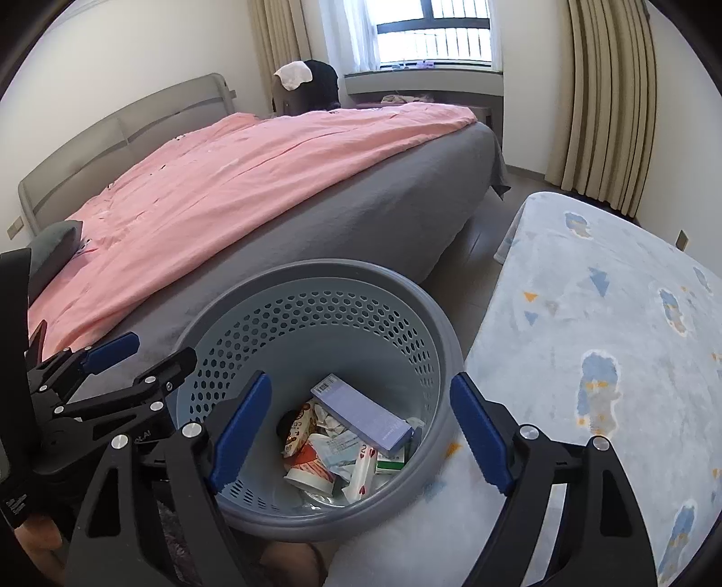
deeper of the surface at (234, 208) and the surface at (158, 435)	The surface at (234, 208)
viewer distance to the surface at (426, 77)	160.9 centimetres
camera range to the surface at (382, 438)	31.1 centimetres
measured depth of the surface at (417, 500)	13.9 centimetres
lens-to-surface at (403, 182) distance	48.6 centimetres
